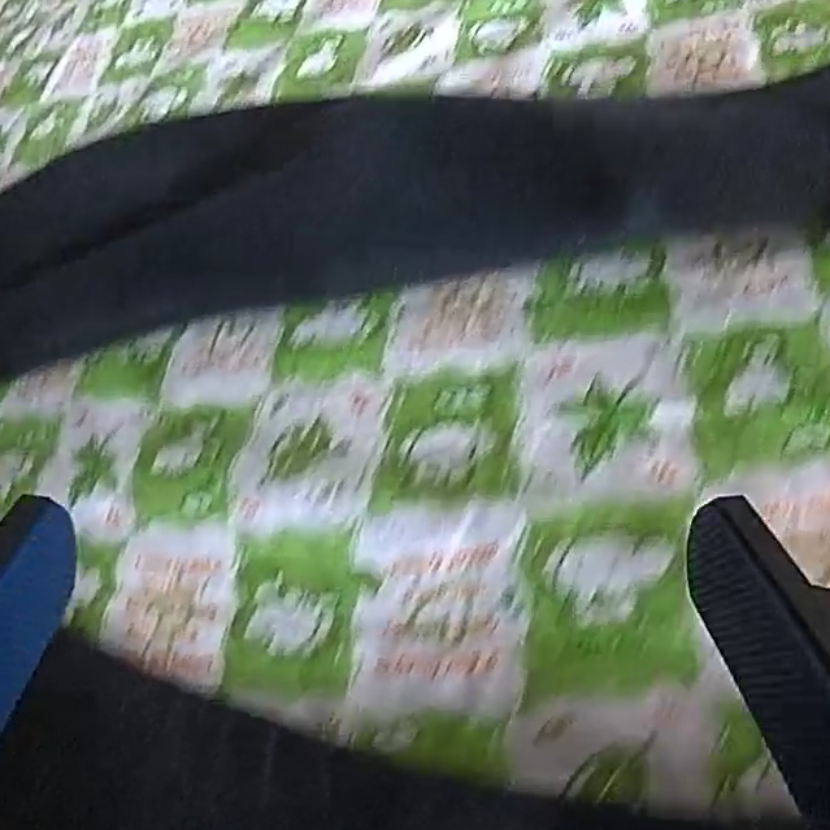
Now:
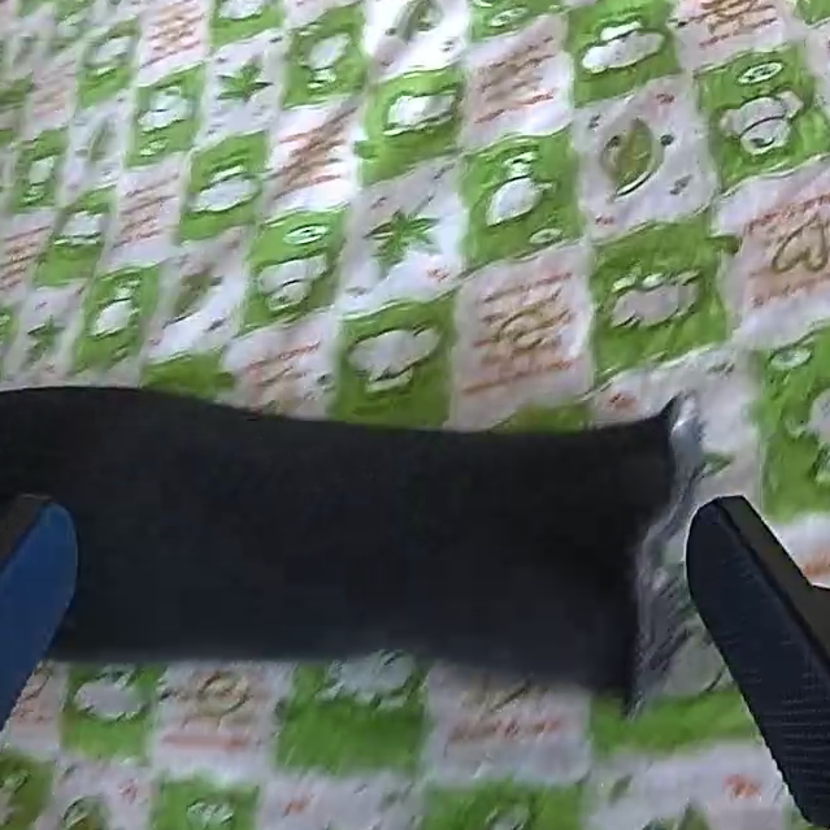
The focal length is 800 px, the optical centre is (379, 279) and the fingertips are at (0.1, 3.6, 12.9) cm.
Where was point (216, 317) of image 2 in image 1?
[431, 54]
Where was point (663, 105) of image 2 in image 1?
out of view
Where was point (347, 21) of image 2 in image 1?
out of view
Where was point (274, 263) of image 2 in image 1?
[482, 21]
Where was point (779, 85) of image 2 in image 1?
out of view
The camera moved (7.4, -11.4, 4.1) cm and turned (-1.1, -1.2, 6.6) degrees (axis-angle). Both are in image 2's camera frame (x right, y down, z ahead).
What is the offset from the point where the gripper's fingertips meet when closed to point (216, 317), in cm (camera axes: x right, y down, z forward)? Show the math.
In image 1: (431, 54)
Lens distortion: small
Corrected for the turn = (431, 54) rotated by (1.1, 1.2, -6.6) degrees = (421, 32)
Shift in y = 32 - 317 = -285 px
Pixels from centre = 32 - 279 = -247 px
Depth = (focal length * move down - pixels from centre * move ahead) / shift = (800 * (-11.4) - (-247) * 4.1) / (-285) = (-9120 - (-1012.7)) / (-285) = -8107.3 / (-285) = 28.4 cm
Right of the camera = (x - centre x) * depth / focal length = (216 - 379) * 28.4 / 800 = -5.8 cm
Down from the camera = (y - centre y) * depth / focal length = (317 - 279) * 28.4 / 800 = 1.3 cm
From the fingertips = (right, down, depth) - fingertips = (-5.8, 1.3, 28.4) - (0.1, 3.6, 12.9) = (-5.9, -2.3, 15.5) cm
Between the fingers? no
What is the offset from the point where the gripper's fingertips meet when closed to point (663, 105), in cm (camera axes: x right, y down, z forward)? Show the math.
In image 1: out of view, so can't triangulate
Estimated depth: about 23.1 cm
Right of the camera: about 8.7 cm
Down from the camera: about -5.3 cm
From the fingertips = (right, down, depth) - fingertips = (8.7, -5.3, 23.1) - (0.1, 3.6, 12.9) = (8.6, -8.9, 10.2) cm
Between the fingers? no
